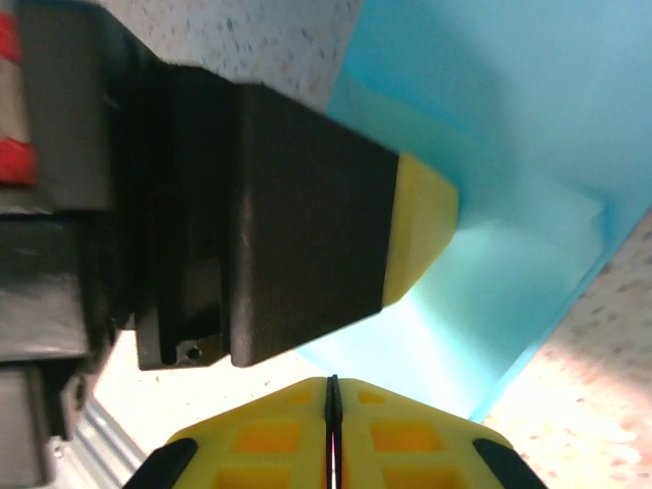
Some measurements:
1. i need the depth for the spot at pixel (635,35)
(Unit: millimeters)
89 mm
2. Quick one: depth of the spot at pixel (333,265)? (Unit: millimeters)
81 mm
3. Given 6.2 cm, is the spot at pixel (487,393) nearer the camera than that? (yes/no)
no
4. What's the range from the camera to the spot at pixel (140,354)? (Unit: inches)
3.3 in
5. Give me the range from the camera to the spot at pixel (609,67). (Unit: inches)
3.6 in
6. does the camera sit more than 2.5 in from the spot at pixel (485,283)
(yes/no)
yes
